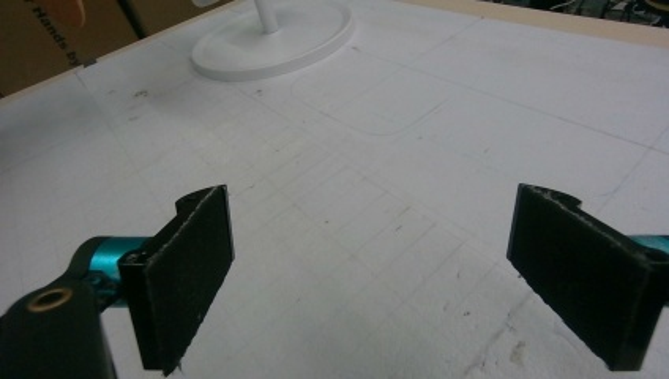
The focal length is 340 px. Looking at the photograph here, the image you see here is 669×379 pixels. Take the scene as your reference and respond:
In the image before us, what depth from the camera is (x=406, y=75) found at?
322mm

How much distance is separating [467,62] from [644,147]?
157 mm

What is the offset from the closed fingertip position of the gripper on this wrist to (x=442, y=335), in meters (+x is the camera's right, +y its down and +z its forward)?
(0.041, 0.061, 0.044)

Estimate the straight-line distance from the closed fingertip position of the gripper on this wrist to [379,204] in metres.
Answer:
0.107

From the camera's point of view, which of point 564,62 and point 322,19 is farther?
point 322,19

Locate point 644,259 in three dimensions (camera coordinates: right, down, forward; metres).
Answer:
(0.055, 0.013, 0.061)

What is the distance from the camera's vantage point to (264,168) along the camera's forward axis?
0.264m

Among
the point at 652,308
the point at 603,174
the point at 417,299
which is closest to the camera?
the point at 652,308

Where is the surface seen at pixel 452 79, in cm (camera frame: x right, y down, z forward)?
(10.4, -9.7, 30.4)

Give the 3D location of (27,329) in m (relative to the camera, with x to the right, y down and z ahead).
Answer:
(-0.047, 0.022, 0.052)

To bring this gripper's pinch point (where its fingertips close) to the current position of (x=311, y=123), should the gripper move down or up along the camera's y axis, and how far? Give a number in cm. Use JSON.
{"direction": "up", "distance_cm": 6.2}

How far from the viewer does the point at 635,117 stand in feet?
0.759

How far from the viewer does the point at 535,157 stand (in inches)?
8.75

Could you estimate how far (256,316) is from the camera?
0.588 ft

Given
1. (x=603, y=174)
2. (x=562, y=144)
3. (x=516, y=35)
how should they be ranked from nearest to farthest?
1. (x=603, y=174)
2. (x=562, y=144)
3. (x=516, y=35)

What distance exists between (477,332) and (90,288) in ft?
0.494

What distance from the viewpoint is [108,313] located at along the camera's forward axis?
19.7 cm

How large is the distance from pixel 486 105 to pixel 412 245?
14.7cm

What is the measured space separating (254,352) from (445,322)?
0.092 m

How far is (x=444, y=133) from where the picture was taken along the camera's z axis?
0.255 metres

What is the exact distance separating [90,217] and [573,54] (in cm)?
42.1

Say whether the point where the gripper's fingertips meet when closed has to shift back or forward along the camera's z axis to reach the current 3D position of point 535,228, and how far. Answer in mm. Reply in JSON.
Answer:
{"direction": "back", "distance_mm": 25}

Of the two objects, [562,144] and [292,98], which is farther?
[292,98]

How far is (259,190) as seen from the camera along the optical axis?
246 millimetres

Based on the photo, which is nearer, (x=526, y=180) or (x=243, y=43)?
(x=526, y=180)

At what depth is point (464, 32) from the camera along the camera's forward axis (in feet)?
1.191

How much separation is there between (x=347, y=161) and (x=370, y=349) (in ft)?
0.435
